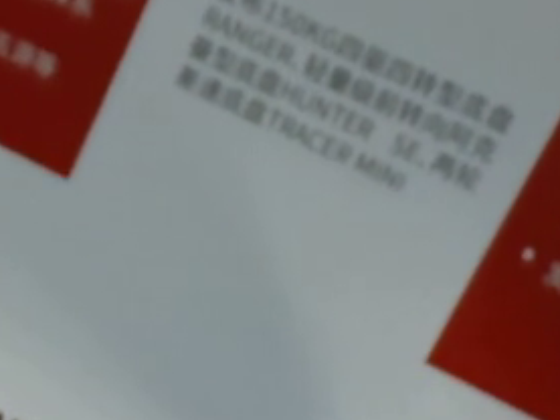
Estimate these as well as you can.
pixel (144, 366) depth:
14.4 centimetres
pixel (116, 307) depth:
14.5 centimetres
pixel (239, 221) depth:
14.2 centimetres
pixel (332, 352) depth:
14.0 centimetres
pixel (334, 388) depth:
14.0 centimetres
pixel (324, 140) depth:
14.0 centimetres
